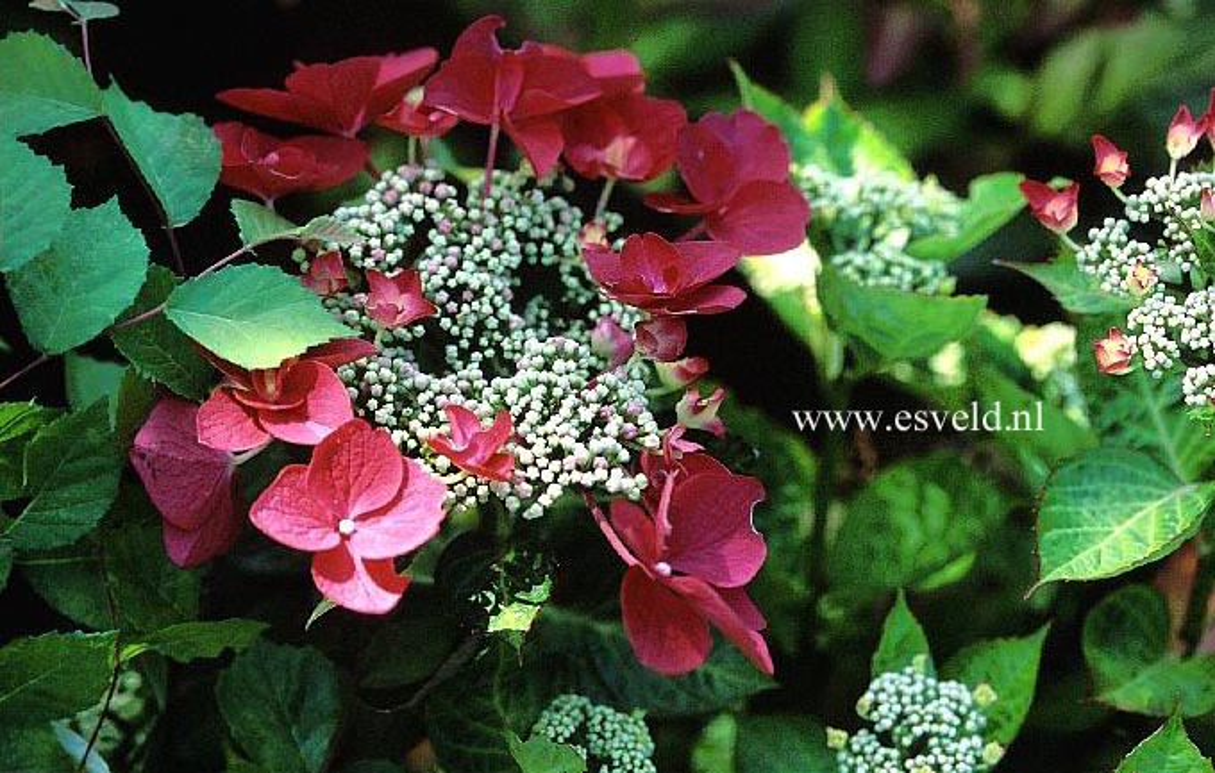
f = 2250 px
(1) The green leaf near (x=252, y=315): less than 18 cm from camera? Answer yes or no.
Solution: no
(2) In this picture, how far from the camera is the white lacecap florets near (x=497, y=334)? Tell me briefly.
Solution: The camera is 46 cm from the white lacecap florets near (x=497, y=334).
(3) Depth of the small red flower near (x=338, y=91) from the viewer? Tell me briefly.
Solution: I'd say 49 cm.
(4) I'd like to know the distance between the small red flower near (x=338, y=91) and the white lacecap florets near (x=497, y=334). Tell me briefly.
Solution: About 7 cm.
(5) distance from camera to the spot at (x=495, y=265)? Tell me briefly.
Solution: The camera is 47 cm from the spot at (x=495, y=265).
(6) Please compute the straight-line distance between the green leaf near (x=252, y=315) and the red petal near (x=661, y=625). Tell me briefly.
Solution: I'd say 10 cm.
